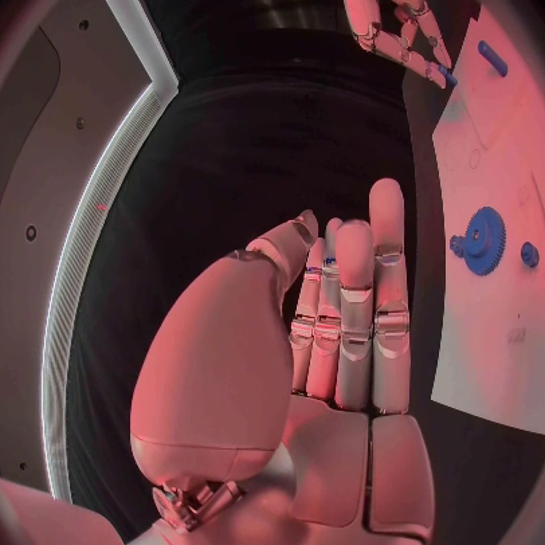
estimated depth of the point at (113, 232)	0.95 m.
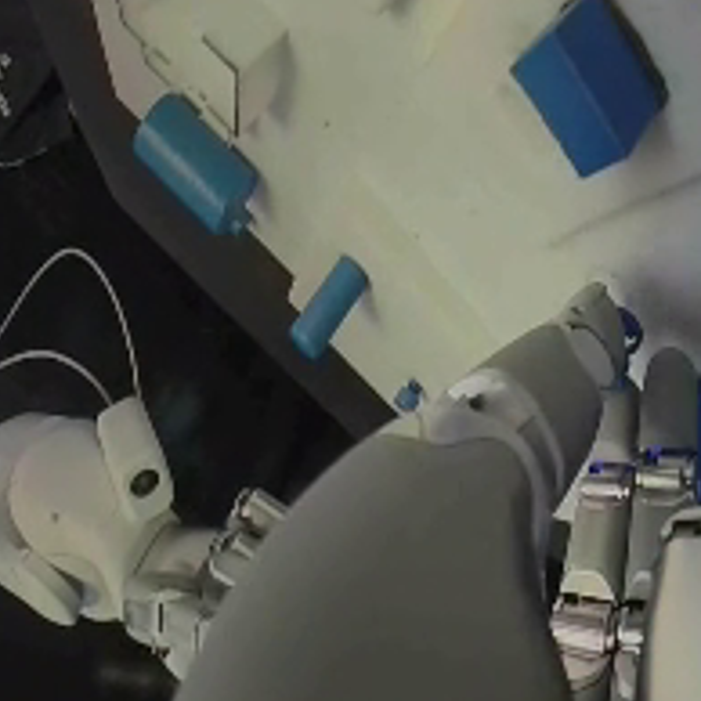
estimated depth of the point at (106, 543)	0.28 m.
